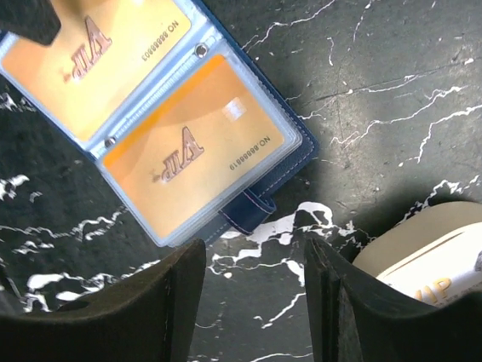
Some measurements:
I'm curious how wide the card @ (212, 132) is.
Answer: The width of the card @ (212, 132) is 53 mm.
